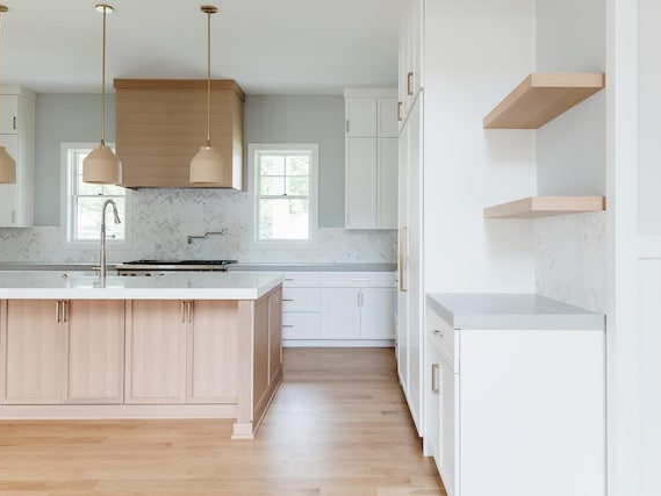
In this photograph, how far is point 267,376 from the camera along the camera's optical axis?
3.47 meters

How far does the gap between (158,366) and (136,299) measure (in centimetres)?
46

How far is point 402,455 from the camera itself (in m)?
2.64

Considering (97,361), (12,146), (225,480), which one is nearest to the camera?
(225,480)

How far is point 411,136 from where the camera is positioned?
2.95m

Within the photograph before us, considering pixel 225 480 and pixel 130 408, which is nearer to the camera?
pixel 225 480

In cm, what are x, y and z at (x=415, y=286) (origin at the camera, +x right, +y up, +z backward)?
(46, -21, -283)

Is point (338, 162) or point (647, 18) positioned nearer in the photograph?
point (647, 18)

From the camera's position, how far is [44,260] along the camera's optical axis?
225 inches

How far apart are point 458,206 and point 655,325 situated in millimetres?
1044

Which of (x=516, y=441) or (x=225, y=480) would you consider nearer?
(x=516, y=441)

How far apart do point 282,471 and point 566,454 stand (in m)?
1.27

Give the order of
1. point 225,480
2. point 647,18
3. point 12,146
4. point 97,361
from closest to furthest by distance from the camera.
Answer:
1. point 647,18
2. point 225,480
3. point 97,361
4. point 12,146

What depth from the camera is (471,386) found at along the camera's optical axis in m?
1.94

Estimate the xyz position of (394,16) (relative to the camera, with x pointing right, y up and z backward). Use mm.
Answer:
(465, 1684, -3785)

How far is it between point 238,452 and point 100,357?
1.07 meters

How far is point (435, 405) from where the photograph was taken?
234 cm

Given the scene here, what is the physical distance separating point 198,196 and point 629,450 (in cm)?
474

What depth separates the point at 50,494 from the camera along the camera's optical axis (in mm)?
2229

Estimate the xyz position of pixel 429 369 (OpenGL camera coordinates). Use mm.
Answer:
(485, -599, -2557)

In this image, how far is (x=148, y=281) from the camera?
127 inches

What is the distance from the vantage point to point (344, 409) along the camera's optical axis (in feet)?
11.1

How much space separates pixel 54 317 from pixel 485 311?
2497 millimetres
